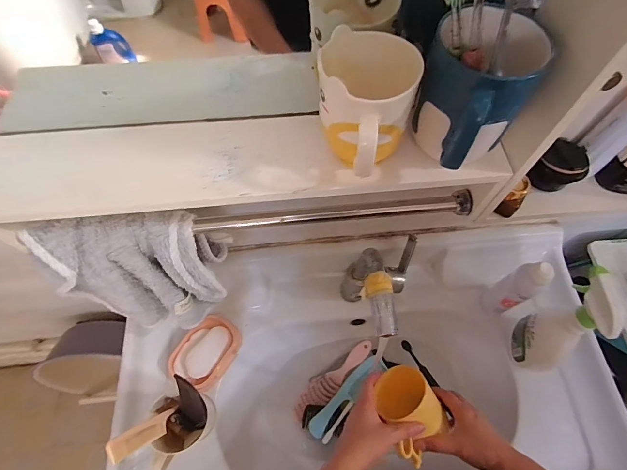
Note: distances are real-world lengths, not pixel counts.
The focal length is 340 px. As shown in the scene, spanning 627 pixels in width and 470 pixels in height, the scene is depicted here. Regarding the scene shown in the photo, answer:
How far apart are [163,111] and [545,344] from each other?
612mm

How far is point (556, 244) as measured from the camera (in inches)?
25.37

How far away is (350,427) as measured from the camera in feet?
1.513

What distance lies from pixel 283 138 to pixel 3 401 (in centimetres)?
164.7

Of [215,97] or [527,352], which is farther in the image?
[527,352]

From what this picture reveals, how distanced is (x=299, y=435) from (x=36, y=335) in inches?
35.24

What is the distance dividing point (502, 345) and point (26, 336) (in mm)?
1262

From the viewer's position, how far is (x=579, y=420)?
54.2 cm

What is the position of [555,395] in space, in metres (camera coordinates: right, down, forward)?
(0.418, 0.277, 0.562)

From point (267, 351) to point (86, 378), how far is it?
598mm

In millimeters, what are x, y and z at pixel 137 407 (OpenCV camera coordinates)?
(-281, 278, 558)

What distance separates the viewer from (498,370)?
600 millimetres

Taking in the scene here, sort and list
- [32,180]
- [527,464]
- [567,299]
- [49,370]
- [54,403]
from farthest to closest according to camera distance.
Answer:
[54,403] → [49,370] → [567,299] → [527,464] → [32,180]

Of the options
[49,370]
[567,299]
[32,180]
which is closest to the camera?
[32,180]

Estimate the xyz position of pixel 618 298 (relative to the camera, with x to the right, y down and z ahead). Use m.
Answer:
(0.591, 0.123, 0.630)

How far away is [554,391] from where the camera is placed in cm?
56.3

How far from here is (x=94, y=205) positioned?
320mm

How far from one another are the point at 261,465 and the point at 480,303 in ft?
1.626

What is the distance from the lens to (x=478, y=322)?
0.624 m

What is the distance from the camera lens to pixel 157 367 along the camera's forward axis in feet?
1.973

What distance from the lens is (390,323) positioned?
0.406 meters

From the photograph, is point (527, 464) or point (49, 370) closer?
point (527, 464)

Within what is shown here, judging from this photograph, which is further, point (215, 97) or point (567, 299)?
point (567, 299)
